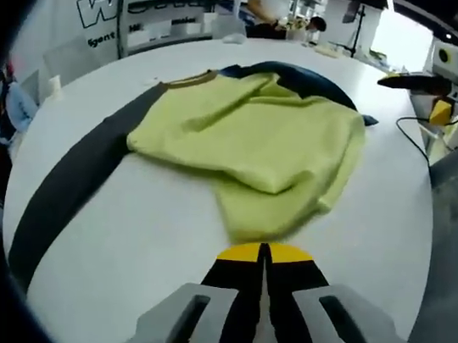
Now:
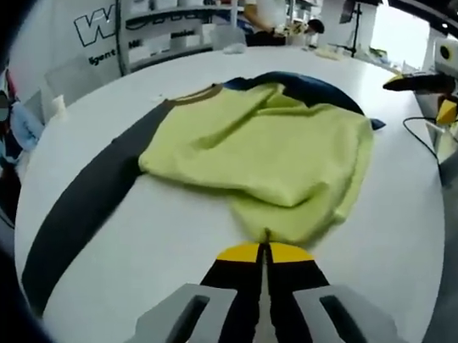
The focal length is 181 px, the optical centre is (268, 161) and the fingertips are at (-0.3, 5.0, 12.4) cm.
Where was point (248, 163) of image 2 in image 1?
[236, 148]
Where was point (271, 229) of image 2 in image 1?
[254, 214]
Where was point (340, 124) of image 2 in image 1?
[332, 117]
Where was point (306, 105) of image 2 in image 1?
[300, 96]
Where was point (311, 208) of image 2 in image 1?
[295, 196]
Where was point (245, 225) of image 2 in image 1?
[227, 208]
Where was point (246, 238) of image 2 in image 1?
[227, 221]
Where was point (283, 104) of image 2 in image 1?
[277, 94]
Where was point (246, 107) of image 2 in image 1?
[239, 93]
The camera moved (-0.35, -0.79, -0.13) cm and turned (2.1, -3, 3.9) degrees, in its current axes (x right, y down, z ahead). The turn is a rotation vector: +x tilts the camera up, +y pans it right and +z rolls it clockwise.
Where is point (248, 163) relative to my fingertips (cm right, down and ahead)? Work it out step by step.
In image 1: (236, 148)
Lens distortion: small
Without the rotation = (236, 148) rotated by (-2.1, 3, -3.9) degrees = (245, 157)
Parallax in y = 157 - 163 = -6 px, too small to triangulate
Estimated depth ≈ 19.5 cm
Right of the camera = (x - centre x) · depth / focal length = (248 - 268) · 19.5 / 181 = -2.2 cm
Down from the camera = (y - centre y) · depth / focal length = (163 - 161) · 19.5 / 181 = 0.2 cm
Offset = (right, down, depth) - fingertips = (-2.2, 0.2, 19.5) - (-0.3, 5.0, 12.4) = (-1.9, -4.8, 7.1) cm
Between the fingers? no
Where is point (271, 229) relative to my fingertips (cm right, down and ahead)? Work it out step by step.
In image 1: (254, 214)
Lens distortion: small
Without the rotation = (254, 214) rotated by (-2.1, 3, -3.9) degrees = (267, 222)
Parallax in y = 222 - 229 = -7 px, too small to triangulate
Estimated depth ≈ 13.5 cm
Right of the camera ≈ 0.3 cm
Down from the camera ≈ 5.3 cm
Offset = (right, down, depth) - fingertips = (0.3, 5.3, 13.5) - (-0.3, 5.0, 12.4) = (0.6, 0.3, 1.1) cm
Between the fingers? maybe
